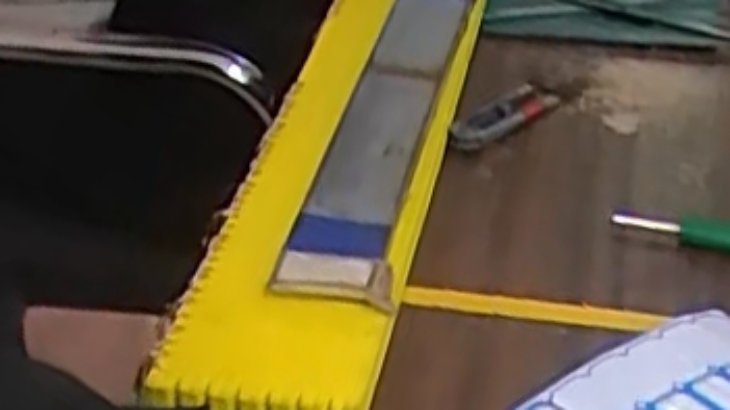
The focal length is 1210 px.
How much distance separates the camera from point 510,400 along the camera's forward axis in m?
0.45

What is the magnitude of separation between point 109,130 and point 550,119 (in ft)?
1.16

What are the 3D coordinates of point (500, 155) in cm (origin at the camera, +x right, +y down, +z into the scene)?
(6.6, -2.4, 58.6)

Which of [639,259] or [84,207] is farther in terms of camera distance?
[84,207]

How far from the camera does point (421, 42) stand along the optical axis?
62.0cm

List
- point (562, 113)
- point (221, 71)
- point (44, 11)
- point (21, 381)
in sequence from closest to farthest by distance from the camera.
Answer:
point (21, 381) → point (562, 113) → point (221, 71) → point (44, 11)

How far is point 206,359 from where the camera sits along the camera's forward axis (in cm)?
45.3

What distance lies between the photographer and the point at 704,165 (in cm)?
57.1

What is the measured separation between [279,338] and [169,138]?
388mm

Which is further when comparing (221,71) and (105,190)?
(105,190)

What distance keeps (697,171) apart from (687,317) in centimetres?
12.2

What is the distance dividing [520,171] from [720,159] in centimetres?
9.7

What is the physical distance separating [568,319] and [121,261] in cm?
51.3

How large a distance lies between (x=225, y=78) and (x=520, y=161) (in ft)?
0.81

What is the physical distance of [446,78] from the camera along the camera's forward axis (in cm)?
59.7

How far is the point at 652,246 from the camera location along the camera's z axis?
1.710ft

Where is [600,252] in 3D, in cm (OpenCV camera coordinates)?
(10.2, 2.1, 52.3)

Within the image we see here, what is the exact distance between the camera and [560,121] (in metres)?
0.61

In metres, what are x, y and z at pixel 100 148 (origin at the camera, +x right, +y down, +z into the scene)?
(-0.185, -0.039, 0.860)

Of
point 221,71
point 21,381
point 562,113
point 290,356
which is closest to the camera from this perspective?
point 21,381

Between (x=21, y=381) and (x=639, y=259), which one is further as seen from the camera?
(x=639, y=259)

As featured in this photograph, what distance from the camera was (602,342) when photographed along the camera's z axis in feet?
1.53

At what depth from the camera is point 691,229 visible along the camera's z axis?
520 millimetres
